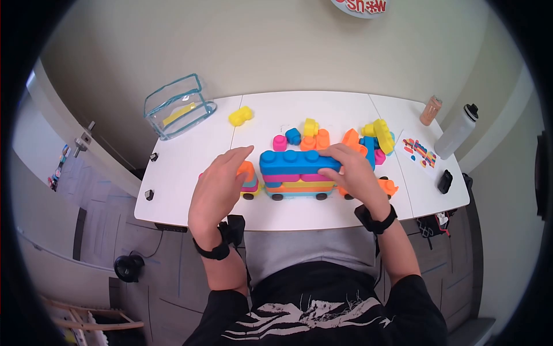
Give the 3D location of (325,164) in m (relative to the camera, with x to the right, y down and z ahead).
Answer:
(0.094, -0.024, 0.362)

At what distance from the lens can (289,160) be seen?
366mm

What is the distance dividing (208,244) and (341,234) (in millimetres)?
432

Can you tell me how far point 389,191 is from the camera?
454 millimetres

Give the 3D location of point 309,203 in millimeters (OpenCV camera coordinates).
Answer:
(83, 78, 493)

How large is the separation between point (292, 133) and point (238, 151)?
30.9 cm

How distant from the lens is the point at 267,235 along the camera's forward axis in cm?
53.0

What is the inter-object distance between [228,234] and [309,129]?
1.294ft

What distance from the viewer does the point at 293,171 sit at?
37.7 cm

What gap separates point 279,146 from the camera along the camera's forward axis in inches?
21.98

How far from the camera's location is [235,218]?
1.014ft

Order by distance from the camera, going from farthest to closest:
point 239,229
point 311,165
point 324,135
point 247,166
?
1. point 324,135
2. point 247,166
3. point 311,165
4. point 239,229

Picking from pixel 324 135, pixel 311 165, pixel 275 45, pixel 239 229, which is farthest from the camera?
pixel 275 45

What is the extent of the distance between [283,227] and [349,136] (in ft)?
1.16

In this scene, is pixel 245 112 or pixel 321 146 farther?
pixel 245 112

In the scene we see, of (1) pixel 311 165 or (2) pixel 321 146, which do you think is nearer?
(1) pixel 311 165

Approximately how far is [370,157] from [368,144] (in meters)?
0.05

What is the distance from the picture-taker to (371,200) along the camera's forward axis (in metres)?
0.31

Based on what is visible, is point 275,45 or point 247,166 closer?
point 247,166

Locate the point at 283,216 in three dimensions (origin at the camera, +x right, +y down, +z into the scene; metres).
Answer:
(0.008, 0.114, 0.489)

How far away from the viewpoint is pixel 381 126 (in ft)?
1.75

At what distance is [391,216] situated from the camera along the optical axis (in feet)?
1.01

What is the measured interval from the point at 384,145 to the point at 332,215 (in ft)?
0.89
